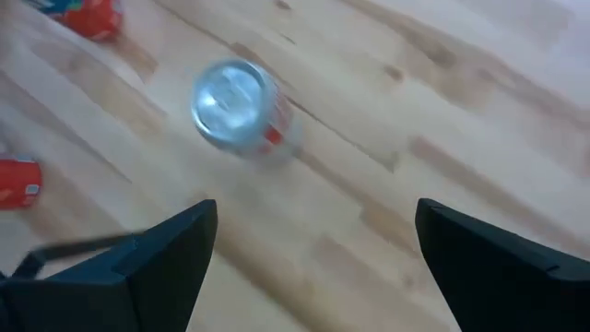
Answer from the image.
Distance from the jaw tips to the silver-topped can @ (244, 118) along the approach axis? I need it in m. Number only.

0.100

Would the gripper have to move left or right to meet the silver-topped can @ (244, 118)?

left

